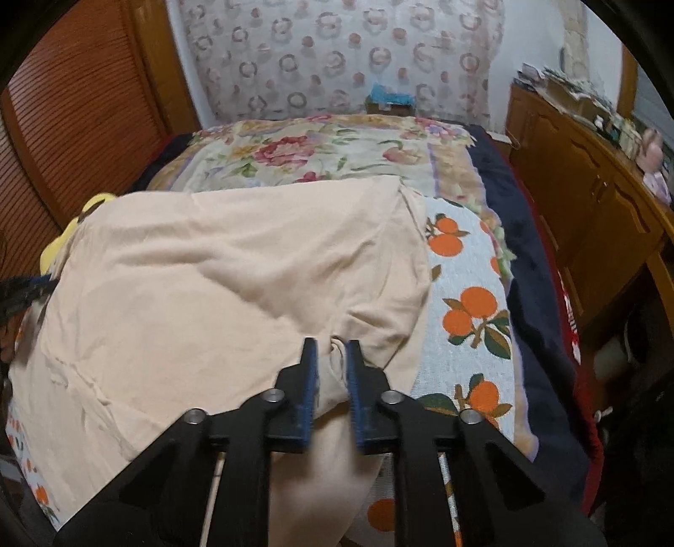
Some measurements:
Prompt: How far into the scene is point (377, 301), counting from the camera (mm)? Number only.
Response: 150

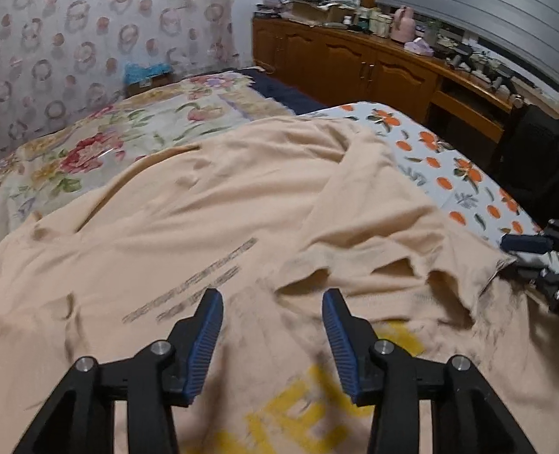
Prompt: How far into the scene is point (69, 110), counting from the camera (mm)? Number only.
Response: 1247

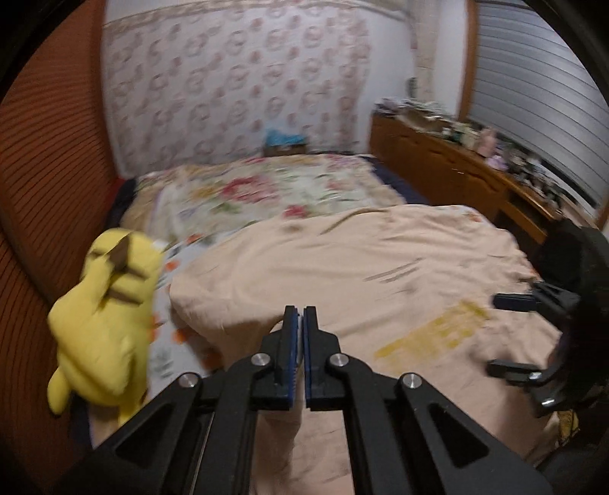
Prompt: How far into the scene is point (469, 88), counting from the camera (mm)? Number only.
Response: 1198

